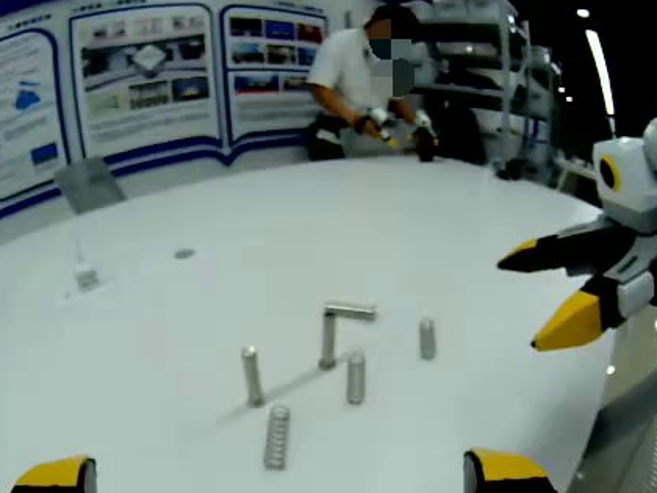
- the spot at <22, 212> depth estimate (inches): 55.7
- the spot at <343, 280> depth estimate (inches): 17.9
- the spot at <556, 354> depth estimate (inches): 12.4
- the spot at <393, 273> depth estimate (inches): 18.9
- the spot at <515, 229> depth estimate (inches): 28.4
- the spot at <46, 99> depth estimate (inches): 51.6
